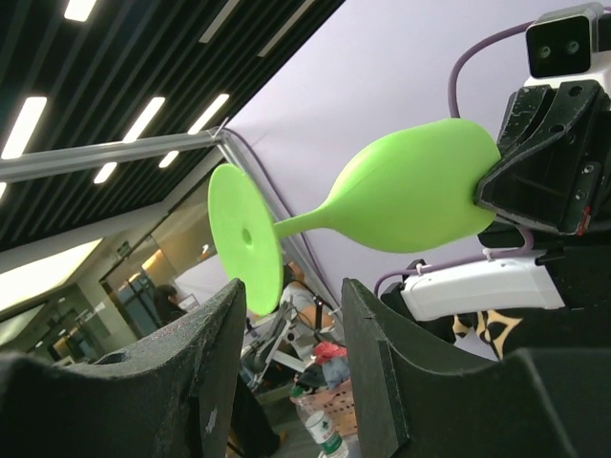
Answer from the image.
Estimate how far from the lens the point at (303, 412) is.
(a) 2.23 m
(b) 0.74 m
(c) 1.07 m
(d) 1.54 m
c
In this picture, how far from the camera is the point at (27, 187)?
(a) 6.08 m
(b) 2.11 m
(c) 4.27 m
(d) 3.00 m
d
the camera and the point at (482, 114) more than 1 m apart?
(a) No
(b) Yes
a
